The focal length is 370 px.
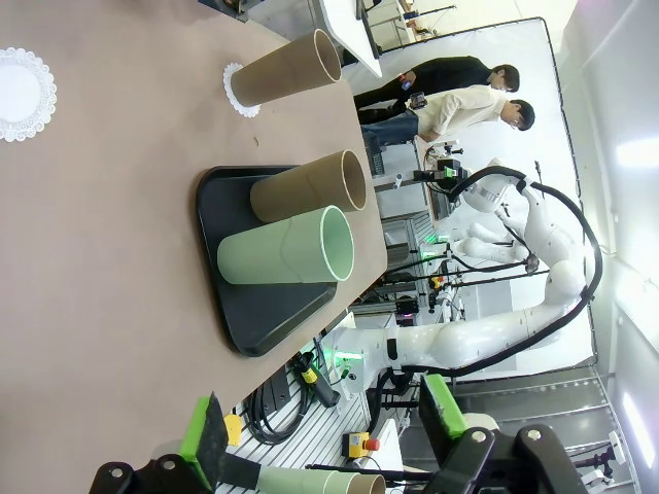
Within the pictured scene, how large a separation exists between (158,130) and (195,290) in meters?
0.194

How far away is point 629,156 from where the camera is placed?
2.313 m

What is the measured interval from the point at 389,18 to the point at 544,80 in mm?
1306

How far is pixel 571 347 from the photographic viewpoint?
3.065m

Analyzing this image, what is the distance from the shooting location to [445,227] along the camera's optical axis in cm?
221.3

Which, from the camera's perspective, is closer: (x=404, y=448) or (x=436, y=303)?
(x=436, y=303)

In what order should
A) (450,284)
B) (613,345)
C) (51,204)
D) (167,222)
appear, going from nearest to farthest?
(51,204) → (167,222) → (450,284) → (613,345)

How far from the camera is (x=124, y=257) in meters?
0.335

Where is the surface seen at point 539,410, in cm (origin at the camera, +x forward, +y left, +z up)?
(308.1, -207.0, -155.8)

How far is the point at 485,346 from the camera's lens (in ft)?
2.636

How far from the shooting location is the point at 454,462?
0.077 m

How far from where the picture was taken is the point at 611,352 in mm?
2937

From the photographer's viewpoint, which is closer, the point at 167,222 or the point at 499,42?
the point at 167,222

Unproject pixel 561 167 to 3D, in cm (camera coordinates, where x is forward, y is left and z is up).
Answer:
(251.1, -182.7, 67.5)

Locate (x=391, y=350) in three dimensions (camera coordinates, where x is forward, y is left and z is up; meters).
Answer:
(0.929, -0.158, -0.250)

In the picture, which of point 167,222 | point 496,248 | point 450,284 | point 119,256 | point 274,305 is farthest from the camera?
point 450,284

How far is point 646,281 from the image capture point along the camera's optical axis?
230.0cm

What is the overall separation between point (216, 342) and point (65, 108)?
12.55 inches

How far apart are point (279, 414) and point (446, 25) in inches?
131.53

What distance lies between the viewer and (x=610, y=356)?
2.961 meters

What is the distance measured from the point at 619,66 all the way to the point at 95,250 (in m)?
3.435

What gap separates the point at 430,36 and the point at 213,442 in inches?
127.95

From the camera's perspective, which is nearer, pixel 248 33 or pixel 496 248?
pixel 248 33
